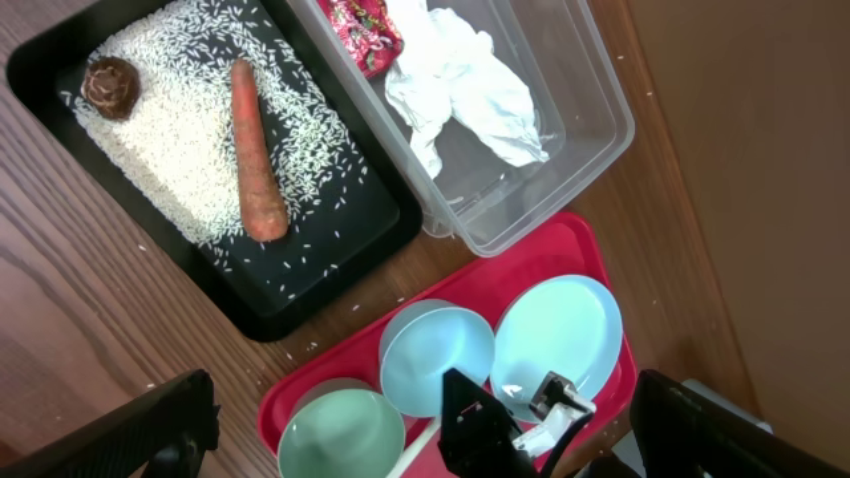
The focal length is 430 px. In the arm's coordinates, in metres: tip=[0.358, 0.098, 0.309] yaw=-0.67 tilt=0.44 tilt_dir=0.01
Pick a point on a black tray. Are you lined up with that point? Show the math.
Black tray: at (379, 223)
Where the gripper would land: (304, 214)
Offset right in the image ≈ 0.069 m
Offset up in the image ≈ -0.012 m
Image right, in the arm's axes = (cos(yaw), sin(yaw)) = (cos(-0.67), sin(-0.67)) = (0.784, -0.621)
Image up, in the arm's axes = (-sin(yaw), cos(yaw)) = (0.621, 0.784)
Move = offset right * image right + offset up * image up = 0.069 * (0.784, -0.621) + (-0.012) * (0.621, 0.784) = (0.047, -0.052) m
Goal = tip + move = (0.358, 0.098) + (0.047, -0.052) = (0.405, 0.046) m
Distance to move = sqrt(0.047^2 + (-0.052)^2) = 0.070 m
Lined up (within 0.02 m)? 0.070 >= 0.02, so no
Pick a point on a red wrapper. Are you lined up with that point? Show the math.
Red wrapper: at (373, 27)
Where the gripper would land: (304, 214)
Offset right in the image ≈ 0.057 m
Offset up in the image ≈ 0.156 m
Image right, in the arm's axes = (cos(yaw), sin(yaw)) = (cos(-0.67), sin(-0.67)) = (0.784, -0.621)
Image up, in the arm's axes = (-sin(yaw), cos(yaw)) = (0.621, 0.784)
Move = offset right * image right + offset up * image up = 0.057 * (0.784, -0.621) + 0.156 * (0.621, 0.784) = (0.142, 0.087) m
Goal = tip + move = (0.358, 0.098) + (0.142, 0.087) = (0.500, 0.185) m
Distance to move = sqrt(0.142^2 + 0.087^2) = 0.167 m
Lined up (within 0.02 m)? 0.167 >= 0.02, so no
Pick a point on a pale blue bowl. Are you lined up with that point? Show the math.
Pale blue bowl: at (438, 339)
Where the gripper would land: (304, 214)
Offset right in the image ≈ 0.132 m
Offset up in the image ≈ -0.138 m
Image right, in the arm's axes = (cos(yaw), sin(yaw)) = (cos(-0.67), sin(-0.67)) = (0.784, -0.621)
Image up, in the arm's axes = (-sin(yaw), cos(yaw)) = (0.621, 0.784)
Move = offset right * image right + offset up * image up = 0.132 * (0.784, -0.621) + (-0.138) * (0.621, 0.784) = (0.018, -0.190) m
Goal = tip + move = (0.358, 0.098) + (0.018, -0.190) = (0.376, -0.092) m
Distance to move = sqrt(0.018^2 + (-0.190)^2) = 0.191 m
Lined up (within 0.02 m)? 0.191 >= 0.02, so no
